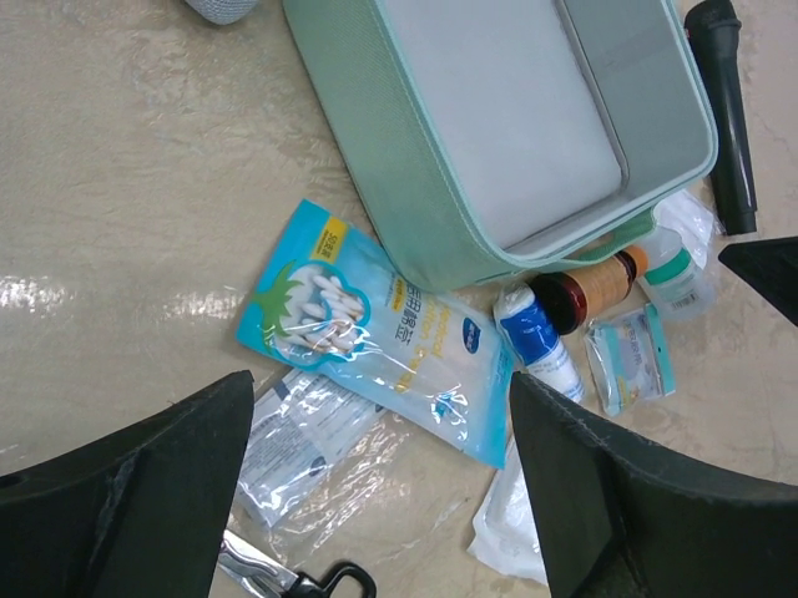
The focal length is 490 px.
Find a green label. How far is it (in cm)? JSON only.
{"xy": [668, 270], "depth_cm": 37.6}
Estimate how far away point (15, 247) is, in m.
0.210
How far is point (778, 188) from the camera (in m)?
0.565
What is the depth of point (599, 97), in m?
0.403
